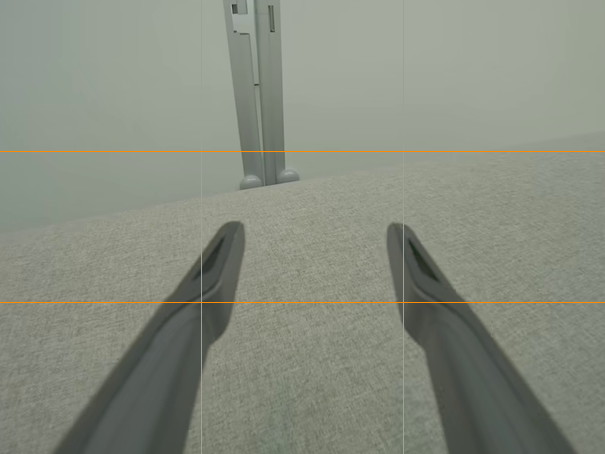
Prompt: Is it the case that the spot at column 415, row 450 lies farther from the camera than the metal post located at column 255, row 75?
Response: nope

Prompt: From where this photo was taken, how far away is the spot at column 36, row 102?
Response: around 46.8 cm

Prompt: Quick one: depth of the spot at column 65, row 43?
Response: around 44.3 cm

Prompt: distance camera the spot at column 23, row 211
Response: around 53.7 cm

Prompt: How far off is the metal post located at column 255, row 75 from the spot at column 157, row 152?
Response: around 19.5 cm

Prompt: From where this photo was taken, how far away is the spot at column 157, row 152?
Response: around 55.6 cm

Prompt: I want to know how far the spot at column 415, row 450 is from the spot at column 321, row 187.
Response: around 21.7 cm

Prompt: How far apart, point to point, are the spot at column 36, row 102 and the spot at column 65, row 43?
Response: around 9.1 cm

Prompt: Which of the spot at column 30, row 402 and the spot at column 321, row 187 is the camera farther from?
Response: the spot at column 321, row 187

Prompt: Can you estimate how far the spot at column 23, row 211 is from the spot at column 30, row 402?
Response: around 51.1 cm

